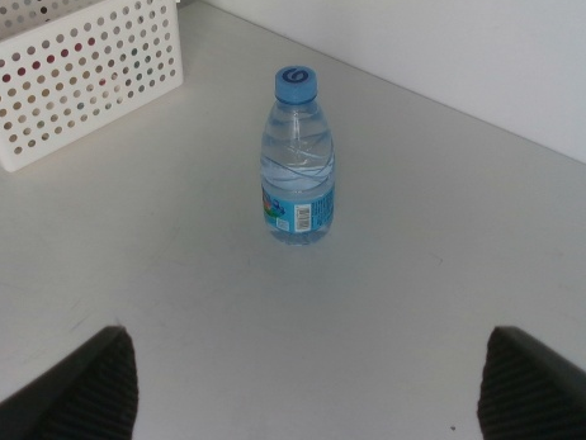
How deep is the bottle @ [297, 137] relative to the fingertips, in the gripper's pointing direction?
32.8 cm

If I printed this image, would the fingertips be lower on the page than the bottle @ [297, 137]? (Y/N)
Y

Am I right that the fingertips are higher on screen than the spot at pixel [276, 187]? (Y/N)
N

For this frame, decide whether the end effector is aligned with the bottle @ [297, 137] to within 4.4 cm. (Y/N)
Y

